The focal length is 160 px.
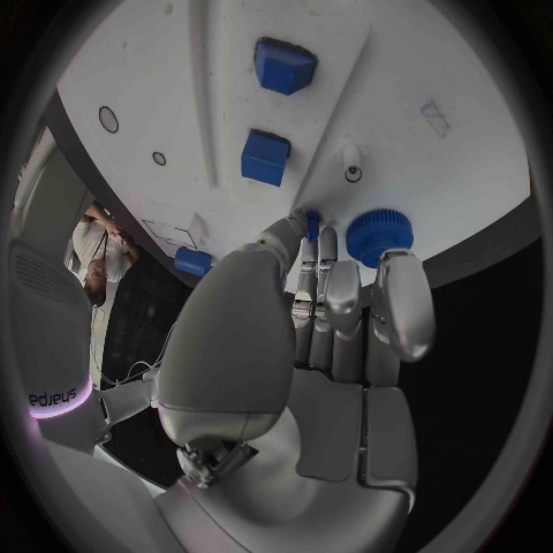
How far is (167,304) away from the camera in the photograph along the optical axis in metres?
1.353

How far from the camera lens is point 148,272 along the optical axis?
1.294 m

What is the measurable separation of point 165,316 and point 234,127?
173.3 centimetres

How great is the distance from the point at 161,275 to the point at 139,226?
4.959 feet

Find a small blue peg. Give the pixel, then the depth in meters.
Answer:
[312, 222], 0.113 meters

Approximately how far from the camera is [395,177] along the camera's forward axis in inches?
2.80

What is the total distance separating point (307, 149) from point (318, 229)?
5.4 cm

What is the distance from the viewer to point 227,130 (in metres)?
0.065

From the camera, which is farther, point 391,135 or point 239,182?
point 239,182

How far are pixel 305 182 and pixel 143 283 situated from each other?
1827 mm

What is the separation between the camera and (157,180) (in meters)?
0.101

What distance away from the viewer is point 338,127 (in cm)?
6.0

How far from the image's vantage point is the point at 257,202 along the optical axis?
11.0 centimetres

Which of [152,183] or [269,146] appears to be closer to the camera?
[269,146]

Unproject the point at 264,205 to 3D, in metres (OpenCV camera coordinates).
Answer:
(-0.010, -0.043, 0.112)

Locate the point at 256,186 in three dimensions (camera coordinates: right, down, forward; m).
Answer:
(-0.014, -0.048, 0.096)

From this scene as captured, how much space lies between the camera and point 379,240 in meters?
0.099

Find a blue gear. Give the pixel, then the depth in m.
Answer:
[378,236], 0.100 m

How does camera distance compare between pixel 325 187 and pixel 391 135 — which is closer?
pixel 391 135
